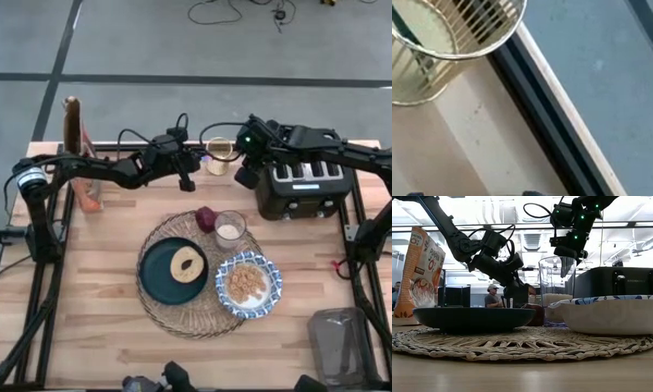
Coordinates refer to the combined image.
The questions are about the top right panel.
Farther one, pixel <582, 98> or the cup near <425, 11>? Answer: pixel <582, 98>
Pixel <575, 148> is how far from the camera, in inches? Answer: 11.9 inches
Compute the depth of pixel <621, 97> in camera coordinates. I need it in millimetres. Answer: 1445 millimetres
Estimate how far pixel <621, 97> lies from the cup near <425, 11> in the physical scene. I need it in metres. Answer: 1.222 metres
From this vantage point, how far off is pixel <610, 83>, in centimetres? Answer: 143.7 centimetres
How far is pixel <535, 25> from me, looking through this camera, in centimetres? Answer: 135.5 centimetres
